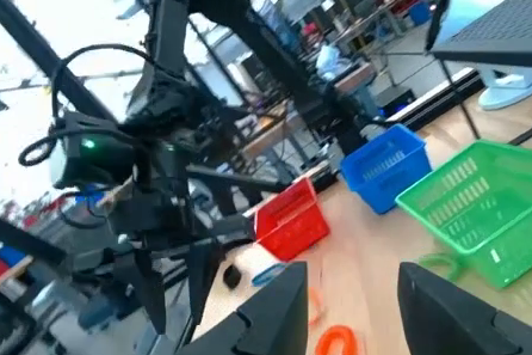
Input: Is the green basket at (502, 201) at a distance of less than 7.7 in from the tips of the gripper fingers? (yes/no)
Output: no
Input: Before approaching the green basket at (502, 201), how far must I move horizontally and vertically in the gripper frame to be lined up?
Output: right by 6.8 in, down by 2.8 in
